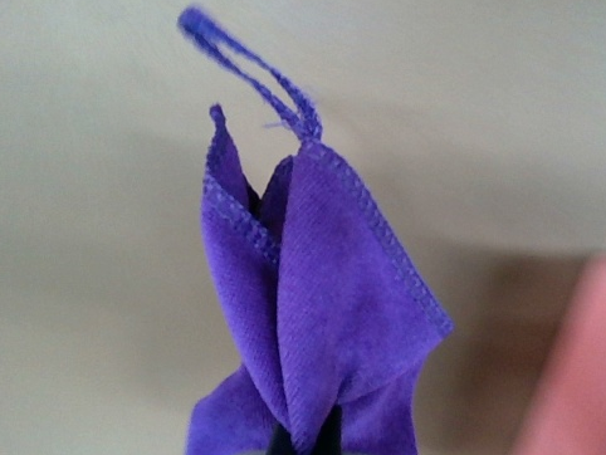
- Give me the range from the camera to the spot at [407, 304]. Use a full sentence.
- In camera coordinates, the spot at [407, 304] has a depth of 152 mm.
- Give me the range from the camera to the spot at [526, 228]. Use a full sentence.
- In camera coordinates, the spot at [526, 228] has a depth of 268 mm.
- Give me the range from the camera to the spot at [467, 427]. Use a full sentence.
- In camera coordinates, the spot at [467, 427] has a depth of 308 mm.
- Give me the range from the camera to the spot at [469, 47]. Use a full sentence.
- In camera coordinates, the spot at [469, 47] has a depth of 245 mm.
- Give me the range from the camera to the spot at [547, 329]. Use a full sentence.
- In camera coordinates, the spot at [547, 329] has a depth of 283 mm.
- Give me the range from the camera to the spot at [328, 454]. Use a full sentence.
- In camera coordinates, the spot at [328, 454] has a depth of 124 mm.
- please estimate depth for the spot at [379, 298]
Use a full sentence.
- Judging by eye, the spot at [379, 298] is 149 mm from the camera.
